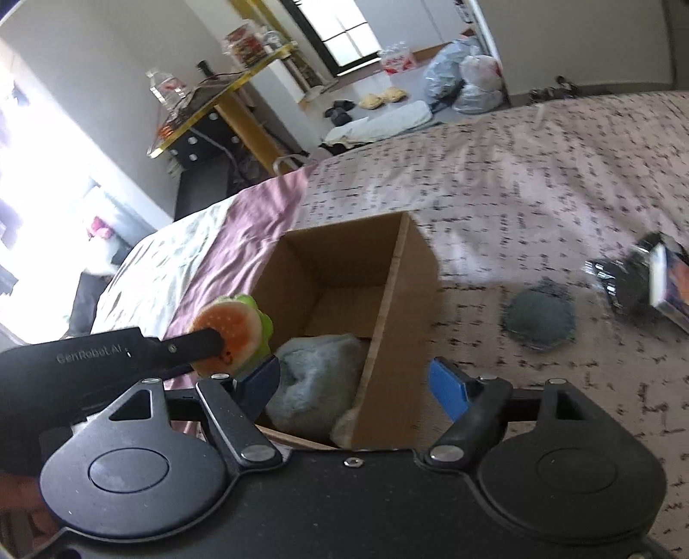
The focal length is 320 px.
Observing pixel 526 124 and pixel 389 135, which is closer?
pixel 526 124

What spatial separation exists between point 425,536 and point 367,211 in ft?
1.473

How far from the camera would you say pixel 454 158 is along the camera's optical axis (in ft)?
1.409

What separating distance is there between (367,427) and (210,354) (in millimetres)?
100

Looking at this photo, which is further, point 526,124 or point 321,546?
point 526,124

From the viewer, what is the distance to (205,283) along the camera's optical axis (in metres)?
0.594

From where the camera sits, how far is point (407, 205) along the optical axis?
1.346ft

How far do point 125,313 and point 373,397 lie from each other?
0.929 meters

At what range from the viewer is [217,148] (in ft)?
3.824

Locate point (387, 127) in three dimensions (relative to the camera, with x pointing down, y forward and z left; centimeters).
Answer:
(-81.0, 152.6, -17.4)

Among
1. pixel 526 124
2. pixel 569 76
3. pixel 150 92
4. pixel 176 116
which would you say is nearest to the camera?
pixel 526 124

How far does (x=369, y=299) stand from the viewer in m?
0.339

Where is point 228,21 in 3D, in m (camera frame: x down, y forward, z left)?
(-1.386, 1.174, 0.663)

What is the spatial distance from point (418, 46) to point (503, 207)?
2.385m

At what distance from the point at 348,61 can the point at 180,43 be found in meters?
1.960

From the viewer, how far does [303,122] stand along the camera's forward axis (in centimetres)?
167.3

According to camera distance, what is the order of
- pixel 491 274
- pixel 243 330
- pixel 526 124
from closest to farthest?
pixel 243 330 → pixel 491 274 → pixel 526 124

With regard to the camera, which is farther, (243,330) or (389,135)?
(389,135)

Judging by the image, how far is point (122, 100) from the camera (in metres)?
1.089

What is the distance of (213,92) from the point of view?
661mm

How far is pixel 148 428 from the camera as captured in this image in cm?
5.6

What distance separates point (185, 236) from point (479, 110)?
4.242ft

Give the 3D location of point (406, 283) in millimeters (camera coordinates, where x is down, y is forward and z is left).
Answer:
(0, 231, -38)
